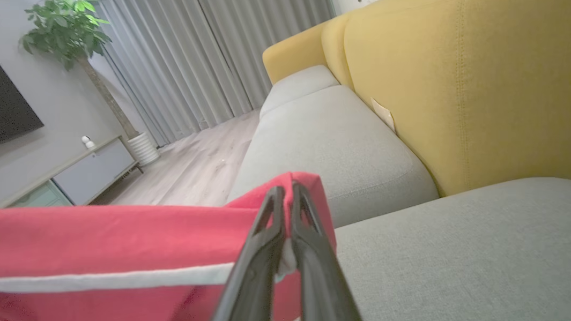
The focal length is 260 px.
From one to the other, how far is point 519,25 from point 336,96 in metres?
0.928

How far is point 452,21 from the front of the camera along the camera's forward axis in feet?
1.429

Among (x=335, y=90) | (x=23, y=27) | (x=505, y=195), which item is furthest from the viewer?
(x=23, y=27)

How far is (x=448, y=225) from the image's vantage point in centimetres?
37.9

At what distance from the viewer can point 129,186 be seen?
2780mm

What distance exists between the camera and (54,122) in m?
2.594

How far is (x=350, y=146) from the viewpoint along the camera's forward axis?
29.78 inches

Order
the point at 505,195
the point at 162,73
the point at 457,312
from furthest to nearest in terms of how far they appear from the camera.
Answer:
the point at 162,73
the point at 505,195
the point at 457,312

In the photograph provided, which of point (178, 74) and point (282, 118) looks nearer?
point (282, 118)

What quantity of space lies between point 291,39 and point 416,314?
2743mm

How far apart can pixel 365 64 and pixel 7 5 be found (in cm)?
352.8

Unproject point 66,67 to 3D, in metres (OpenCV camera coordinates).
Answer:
(-2.434, -1.041, 2.907)

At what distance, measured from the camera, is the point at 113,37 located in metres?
3.464

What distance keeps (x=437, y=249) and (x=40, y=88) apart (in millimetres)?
3544

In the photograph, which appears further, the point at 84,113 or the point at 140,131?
the point at 140,131

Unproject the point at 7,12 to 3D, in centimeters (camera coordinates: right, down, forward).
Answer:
(-269.3, -144.7, 245.6)

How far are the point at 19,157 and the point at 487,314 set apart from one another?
3.138 metres

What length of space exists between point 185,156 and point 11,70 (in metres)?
1.706

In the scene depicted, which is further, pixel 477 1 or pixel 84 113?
pixel 84 113

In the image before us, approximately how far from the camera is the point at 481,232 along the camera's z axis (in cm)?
34.5

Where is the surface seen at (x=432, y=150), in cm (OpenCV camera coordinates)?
(33.2, -2.3, 59.6)

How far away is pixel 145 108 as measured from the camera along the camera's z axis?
3.831m

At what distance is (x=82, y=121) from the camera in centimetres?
292.2
